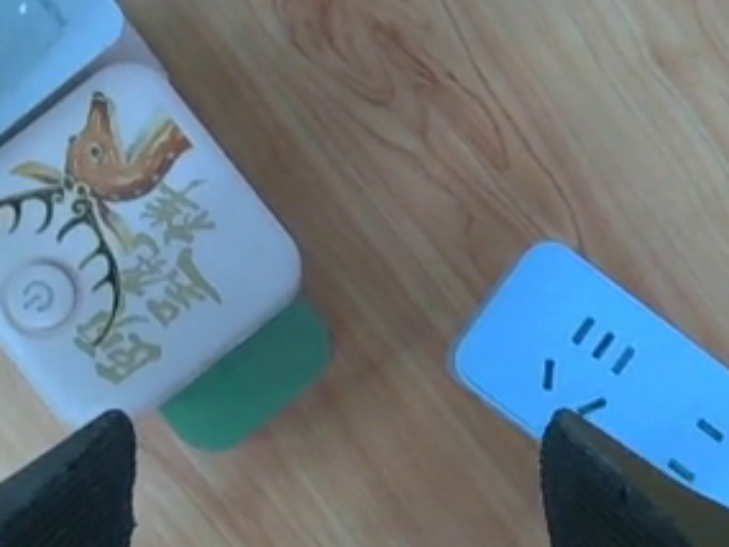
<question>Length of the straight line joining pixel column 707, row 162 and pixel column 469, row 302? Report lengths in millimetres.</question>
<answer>Roughly 78 mm.</answer>
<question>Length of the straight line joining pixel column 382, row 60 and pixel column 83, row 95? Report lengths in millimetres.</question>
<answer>Roughly 112 mm.</answer>
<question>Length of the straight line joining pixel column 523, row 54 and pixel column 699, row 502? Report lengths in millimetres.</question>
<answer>Roughly 192 mm.</answer>
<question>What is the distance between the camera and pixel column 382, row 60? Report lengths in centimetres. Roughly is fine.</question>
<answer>Roughly 28 cm.</answer>
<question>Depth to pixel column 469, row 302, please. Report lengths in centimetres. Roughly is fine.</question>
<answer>Roughly 28 cm.</answer>
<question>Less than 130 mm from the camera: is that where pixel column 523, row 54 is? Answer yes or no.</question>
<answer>No.</answer>
